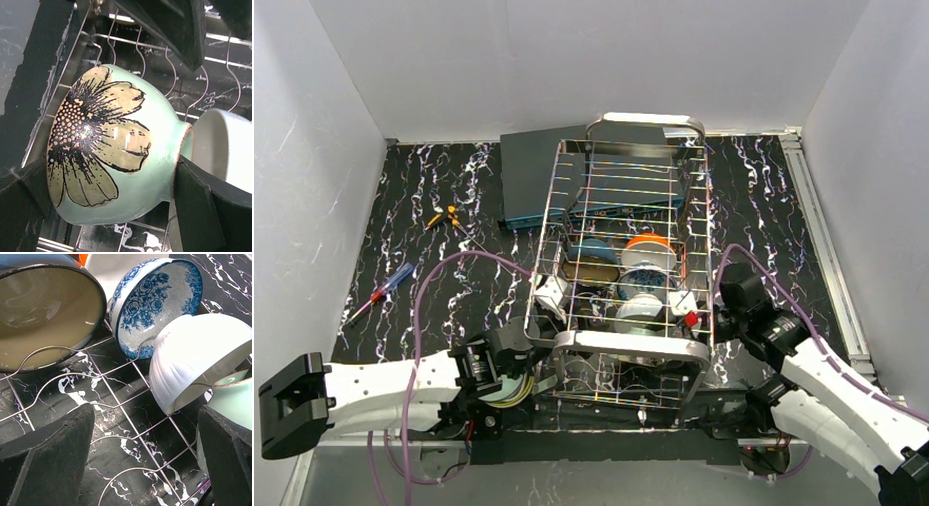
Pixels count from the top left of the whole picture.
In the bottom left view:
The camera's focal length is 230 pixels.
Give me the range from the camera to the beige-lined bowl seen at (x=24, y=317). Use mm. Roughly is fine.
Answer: 214
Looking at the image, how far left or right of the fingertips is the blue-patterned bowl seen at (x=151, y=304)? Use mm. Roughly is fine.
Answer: 5 right
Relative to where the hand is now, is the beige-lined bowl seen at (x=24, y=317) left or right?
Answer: left
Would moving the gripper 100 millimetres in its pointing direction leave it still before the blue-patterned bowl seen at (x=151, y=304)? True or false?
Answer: True
